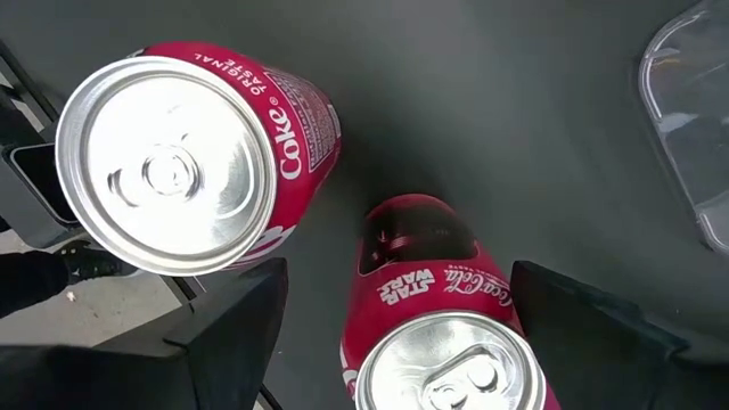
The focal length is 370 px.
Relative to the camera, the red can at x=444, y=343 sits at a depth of 0.105 m.
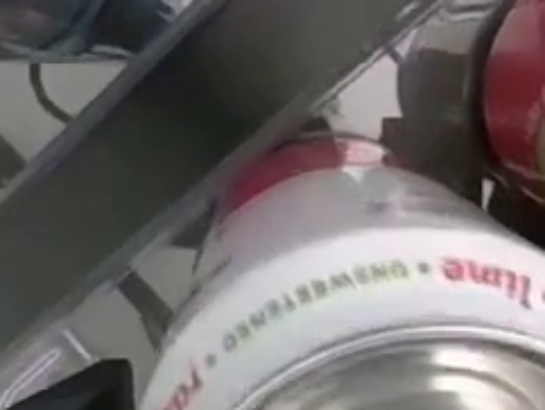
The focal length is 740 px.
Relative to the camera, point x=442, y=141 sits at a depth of 0.194 m.
